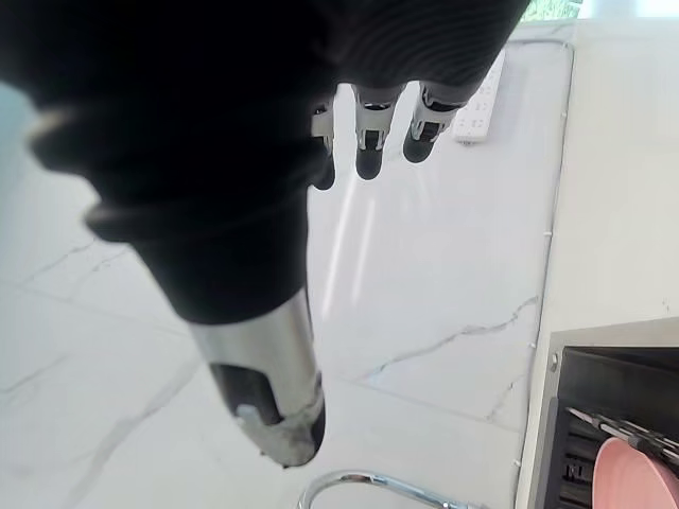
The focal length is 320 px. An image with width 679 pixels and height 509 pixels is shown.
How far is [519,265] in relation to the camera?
625 mm

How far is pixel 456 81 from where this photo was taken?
88 millimetres

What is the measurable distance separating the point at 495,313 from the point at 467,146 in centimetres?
36.4

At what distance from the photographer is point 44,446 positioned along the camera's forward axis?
0.720 meters

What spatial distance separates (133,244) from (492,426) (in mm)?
682

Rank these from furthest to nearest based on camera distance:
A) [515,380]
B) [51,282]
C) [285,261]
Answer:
[51,282] → [515,380] → [285,261]

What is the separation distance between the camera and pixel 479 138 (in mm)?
688

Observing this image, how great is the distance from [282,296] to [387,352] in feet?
2.036

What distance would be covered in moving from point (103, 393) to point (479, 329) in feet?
2.713

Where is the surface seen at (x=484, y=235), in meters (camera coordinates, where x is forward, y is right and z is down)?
(0.656, 0.319, -0.064)

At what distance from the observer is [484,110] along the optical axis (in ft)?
2.282

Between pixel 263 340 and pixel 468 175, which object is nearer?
pixel 263 340

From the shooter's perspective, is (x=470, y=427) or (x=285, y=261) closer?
(x=285, y=261)

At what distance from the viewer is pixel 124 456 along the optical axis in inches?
26.42

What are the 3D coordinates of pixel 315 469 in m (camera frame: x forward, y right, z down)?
(0.630, -0.028, 0.401)

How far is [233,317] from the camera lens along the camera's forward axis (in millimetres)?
66

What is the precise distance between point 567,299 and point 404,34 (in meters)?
0.654

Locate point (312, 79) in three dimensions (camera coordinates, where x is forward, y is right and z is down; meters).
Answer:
(0.058, -0.003, -0.034)

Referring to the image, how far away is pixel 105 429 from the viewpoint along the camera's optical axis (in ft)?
2.286

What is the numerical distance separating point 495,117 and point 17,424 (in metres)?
1.325

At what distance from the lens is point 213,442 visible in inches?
24.84

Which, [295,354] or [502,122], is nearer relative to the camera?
[295,354]

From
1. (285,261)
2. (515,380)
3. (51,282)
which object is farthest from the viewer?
(51,282)
